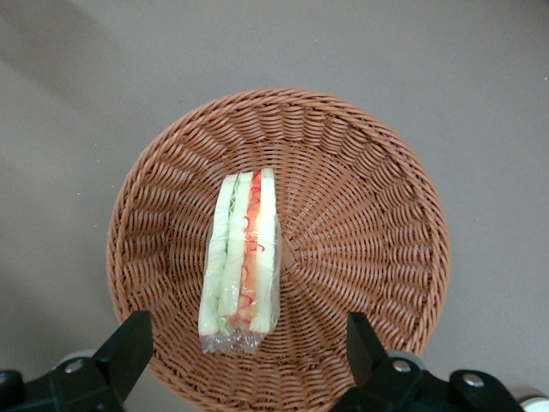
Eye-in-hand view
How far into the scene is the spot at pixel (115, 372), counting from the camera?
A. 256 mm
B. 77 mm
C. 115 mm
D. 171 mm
C. 115 mm
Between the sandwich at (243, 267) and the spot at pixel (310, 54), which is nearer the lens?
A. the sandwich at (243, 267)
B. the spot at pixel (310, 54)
A. the sandwich at (243, 267)
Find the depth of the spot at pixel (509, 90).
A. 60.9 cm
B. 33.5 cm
B. 33.5 cm
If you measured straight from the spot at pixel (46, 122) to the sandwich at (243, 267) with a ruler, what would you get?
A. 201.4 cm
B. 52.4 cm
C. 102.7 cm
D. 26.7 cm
D. 26.7 cm
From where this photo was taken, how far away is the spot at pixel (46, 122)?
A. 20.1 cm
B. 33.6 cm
B. 33.6 cm
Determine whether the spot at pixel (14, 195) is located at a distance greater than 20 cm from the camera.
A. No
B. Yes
B. Yes
